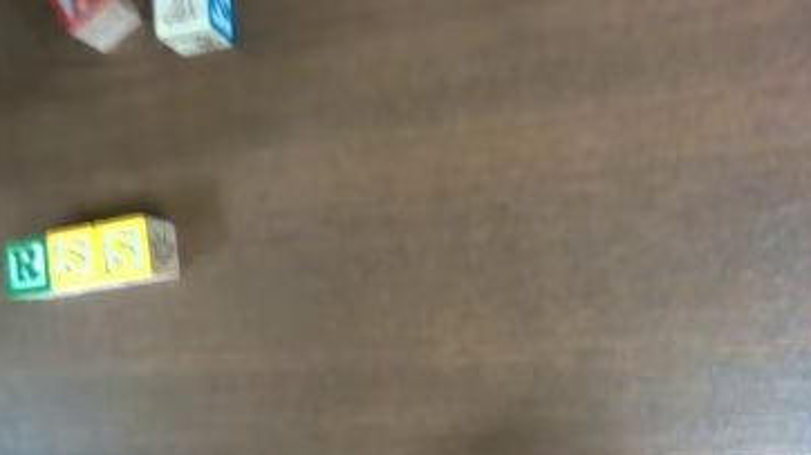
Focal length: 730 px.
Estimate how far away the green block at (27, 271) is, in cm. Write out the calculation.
Physical size ≈ 3.0 cm
Opposite edges: (24, 241), (30, 297)
Size in pixels = √((30 − 24)² + (297 − 241)²) = 56 px
Depth = focal length × physical size ÷ size in pixels = 730 × 3.0 ÷ 56 = 39.1 cm
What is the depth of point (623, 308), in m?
0.328
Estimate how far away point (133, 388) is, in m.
0.407
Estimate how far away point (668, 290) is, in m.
0.322
